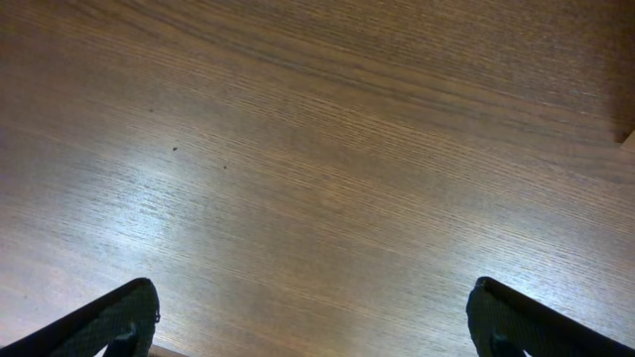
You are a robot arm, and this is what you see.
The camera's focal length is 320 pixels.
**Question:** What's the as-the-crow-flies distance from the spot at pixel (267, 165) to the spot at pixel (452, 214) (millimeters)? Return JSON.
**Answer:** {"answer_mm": 141}

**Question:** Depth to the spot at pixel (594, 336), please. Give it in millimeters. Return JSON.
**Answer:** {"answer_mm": 60}

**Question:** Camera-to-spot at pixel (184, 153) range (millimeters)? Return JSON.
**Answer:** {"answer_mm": 248}

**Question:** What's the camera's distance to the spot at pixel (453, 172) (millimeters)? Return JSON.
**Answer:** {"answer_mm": 223}

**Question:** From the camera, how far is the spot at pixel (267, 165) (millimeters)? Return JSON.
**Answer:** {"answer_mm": 242}

